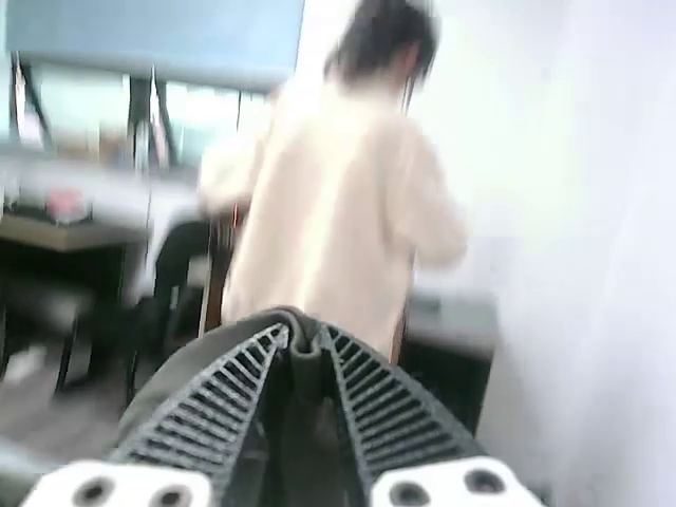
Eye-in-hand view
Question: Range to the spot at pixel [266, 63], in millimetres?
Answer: It's roughly 1983 mm from the lens.

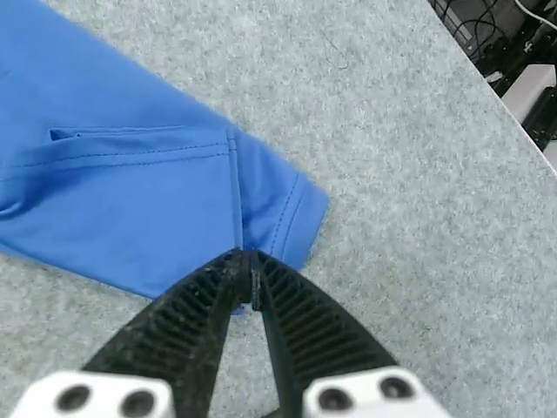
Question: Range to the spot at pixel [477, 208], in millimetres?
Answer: It's roughly 286 mm from the lens.

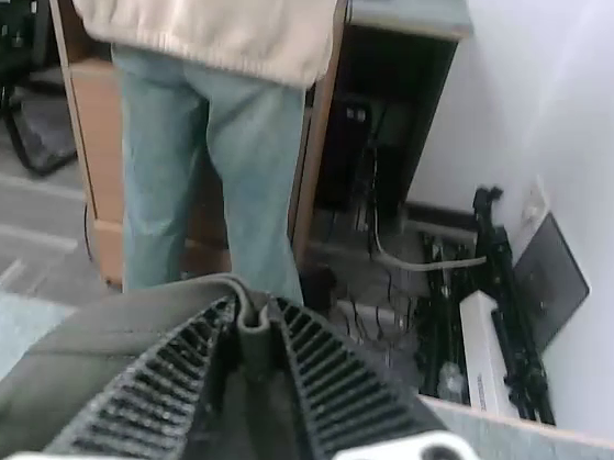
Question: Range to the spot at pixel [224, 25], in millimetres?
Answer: It's roughly 661 mm from the lens.

